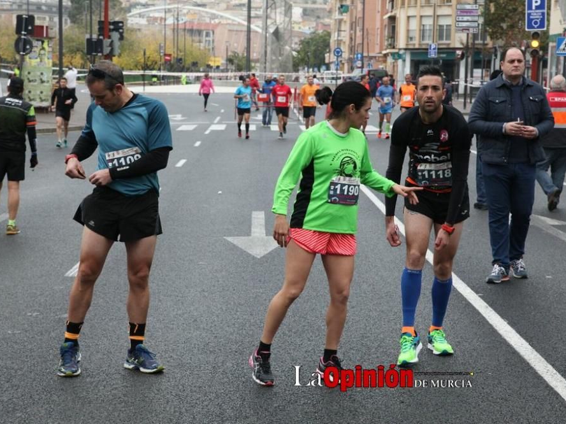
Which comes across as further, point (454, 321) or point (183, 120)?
point (183, 120)

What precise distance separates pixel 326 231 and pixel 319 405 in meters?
0.94

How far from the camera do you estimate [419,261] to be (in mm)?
6060

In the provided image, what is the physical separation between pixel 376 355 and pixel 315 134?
1.53 m

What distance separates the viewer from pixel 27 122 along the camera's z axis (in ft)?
37.0

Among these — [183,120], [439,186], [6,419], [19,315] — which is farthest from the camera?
[183,120]

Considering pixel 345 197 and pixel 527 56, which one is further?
pixel 527 56

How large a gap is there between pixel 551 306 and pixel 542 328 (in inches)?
30.0

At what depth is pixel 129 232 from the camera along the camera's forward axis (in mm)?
5648

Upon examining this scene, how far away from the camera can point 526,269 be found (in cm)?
913

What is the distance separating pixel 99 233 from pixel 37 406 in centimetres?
105

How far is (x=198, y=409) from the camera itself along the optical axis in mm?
5078

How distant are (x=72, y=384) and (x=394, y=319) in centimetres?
253

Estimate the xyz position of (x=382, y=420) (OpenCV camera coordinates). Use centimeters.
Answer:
(49, 103, 493)

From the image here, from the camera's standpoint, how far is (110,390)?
5399mm

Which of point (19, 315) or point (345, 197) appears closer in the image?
point (345, 197)

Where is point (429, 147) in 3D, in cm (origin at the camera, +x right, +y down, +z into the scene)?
(89, -39, 609)

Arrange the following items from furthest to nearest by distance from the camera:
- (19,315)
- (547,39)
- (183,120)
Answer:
(547,39) > (183,120) > (19,315)

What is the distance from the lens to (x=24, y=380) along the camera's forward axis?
219 inches

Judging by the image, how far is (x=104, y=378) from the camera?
18.4 ft

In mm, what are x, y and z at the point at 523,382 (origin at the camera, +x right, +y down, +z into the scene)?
(1340, 950, 5559)

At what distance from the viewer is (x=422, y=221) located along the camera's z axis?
6118mm

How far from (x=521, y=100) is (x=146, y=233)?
3.89 metres
